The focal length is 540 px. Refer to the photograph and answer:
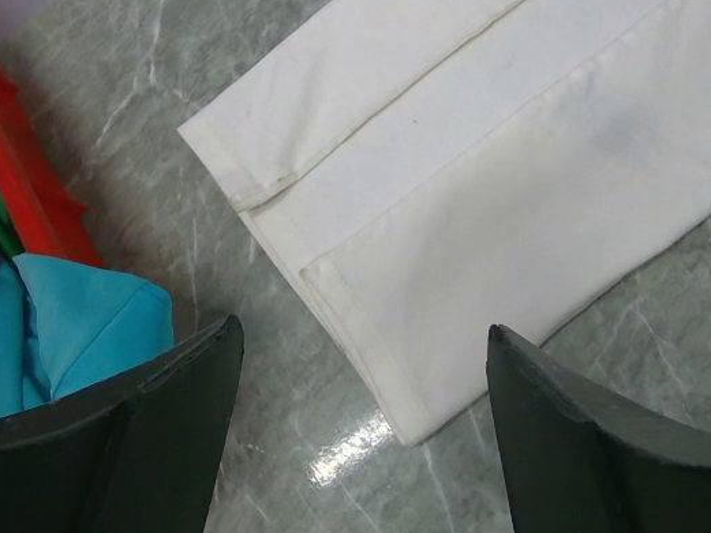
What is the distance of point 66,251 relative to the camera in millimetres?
342

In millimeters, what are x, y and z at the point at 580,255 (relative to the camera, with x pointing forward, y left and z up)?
(283, -122, 6)

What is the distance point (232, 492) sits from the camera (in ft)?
1.043

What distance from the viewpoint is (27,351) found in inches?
13.89

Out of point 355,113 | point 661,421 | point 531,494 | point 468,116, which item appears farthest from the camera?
point 355,113

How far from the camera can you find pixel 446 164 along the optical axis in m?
0.323

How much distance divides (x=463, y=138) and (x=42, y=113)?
13.79 inches

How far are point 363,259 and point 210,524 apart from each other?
181mm

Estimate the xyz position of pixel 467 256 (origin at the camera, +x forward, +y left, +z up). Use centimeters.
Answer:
(30.4, -6.4, 0.5)

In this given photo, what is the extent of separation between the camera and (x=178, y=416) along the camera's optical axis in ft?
0.350

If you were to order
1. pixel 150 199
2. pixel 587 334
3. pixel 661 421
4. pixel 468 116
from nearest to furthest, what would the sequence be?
1. pixel 661 421
2. pixel 587 334
3. pixel 468 116
4. pixel 150 199

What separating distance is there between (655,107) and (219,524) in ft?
1.141

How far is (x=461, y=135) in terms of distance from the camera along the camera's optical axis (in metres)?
0.324

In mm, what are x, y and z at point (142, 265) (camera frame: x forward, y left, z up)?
(380, 148, 1)

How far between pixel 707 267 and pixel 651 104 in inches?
3.81

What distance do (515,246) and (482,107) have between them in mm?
92

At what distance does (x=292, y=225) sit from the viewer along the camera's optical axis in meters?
0.347

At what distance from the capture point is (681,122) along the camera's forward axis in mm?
283

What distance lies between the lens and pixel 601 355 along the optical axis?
272mm

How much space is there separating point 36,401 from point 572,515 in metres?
0.349

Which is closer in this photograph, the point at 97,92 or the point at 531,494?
the point at 531,494

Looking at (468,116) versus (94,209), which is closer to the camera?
(468,116)

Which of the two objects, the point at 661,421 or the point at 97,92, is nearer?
the point at 661,421
